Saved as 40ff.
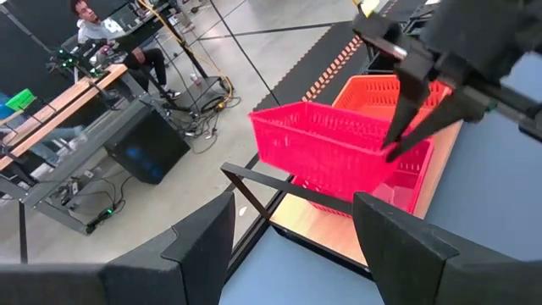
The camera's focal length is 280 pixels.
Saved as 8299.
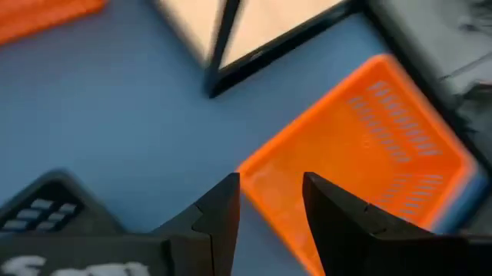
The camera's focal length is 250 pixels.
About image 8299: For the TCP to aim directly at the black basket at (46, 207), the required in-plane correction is 14.1 cm left and 4.2 cm down.
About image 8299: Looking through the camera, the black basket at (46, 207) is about 16.0 cm away.
